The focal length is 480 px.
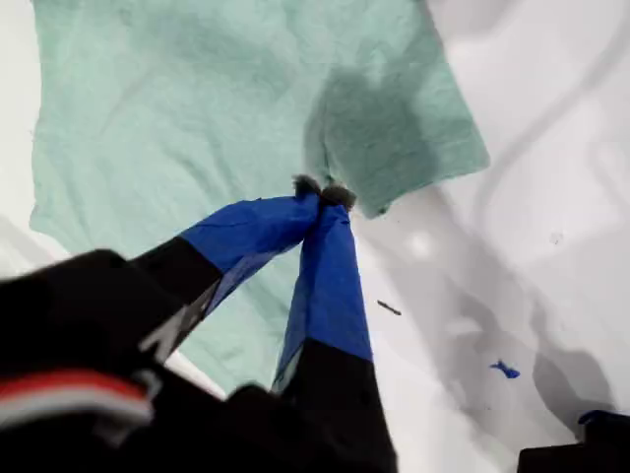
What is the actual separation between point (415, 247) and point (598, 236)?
8.7cm

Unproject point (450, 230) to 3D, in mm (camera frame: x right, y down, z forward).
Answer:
(73, -4, 254)

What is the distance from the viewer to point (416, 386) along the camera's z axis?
304 mm

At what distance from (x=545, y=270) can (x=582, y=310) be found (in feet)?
0.084

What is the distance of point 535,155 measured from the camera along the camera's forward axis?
220 millimetres

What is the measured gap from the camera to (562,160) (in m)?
0.215

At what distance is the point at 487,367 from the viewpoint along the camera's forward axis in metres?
0.271

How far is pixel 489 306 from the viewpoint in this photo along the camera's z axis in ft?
0.844

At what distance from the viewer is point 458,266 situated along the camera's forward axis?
25.9cm

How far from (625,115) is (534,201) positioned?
50 mm

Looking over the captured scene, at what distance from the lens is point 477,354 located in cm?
27.2

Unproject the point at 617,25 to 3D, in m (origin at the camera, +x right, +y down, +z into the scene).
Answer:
(0.118, -0.082, 0.187)

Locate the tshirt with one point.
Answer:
(197,99)

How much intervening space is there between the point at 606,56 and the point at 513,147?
4.9 centimetres

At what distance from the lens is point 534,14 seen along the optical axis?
20.0cm
